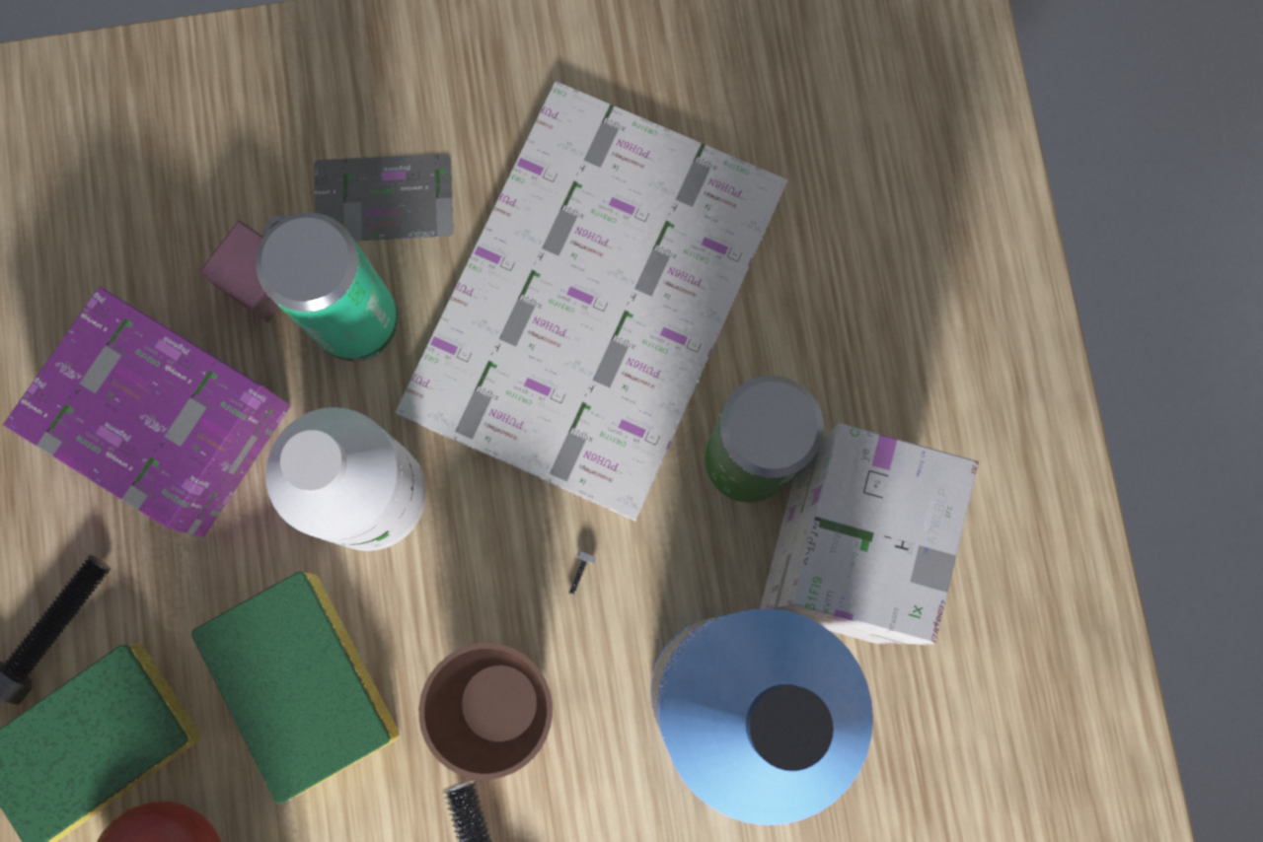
Between the surface at (x=307, y=625) and the box seen at (x=871, y=537), which is nearer the lens?
=> box seen at (x=871, y=537)
Between the cube seen at (x=240, y=271) and the can seen at (x=763, y=438), which is nearer the lens?
=> can
How far is it from the cube seen at (x=240, y=271) over to the surface at (x=620, y=342) in cm? Number only.
=> 22.9
